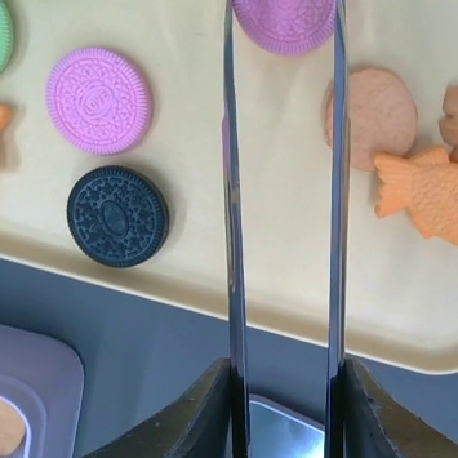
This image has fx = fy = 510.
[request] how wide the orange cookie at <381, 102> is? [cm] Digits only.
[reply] 3.0
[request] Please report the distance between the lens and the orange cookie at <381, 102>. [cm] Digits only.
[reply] 22.1
